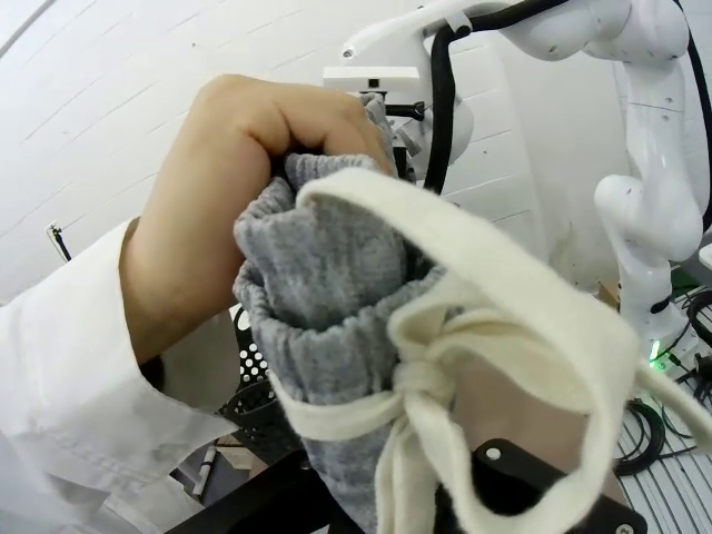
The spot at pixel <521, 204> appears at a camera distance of 1.614 metres.
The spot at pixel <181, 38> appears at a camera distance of 1.358 metres.
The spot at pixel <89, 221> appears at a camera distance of 1.697 metres.
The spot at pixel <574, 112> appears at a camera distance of 1.427 metres.
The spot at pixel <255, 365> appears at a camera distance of 0.701 metres.
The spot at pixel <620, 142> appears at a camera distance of 1.464 metres.
